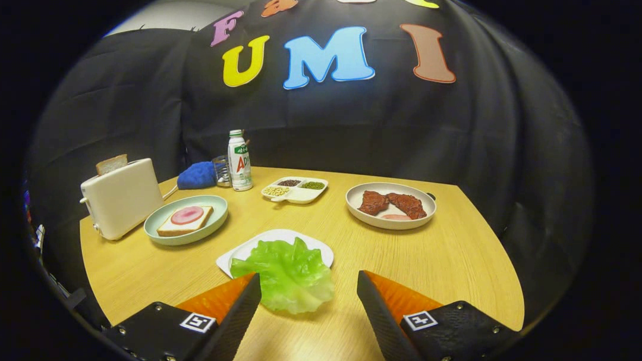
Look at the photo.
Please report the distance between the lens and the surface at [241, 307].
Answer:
0.079 metres
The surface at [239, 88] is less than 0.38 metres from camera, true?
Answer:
No
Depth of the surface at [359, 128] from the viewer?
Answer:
0.613 metres
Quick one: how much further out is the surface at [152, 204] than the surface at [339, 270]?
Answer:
0.117 metres
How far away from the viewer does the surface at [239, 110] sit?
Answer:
0.788 metres
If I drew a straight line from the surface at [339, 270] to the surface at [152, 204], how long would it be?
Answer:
0.459 metres
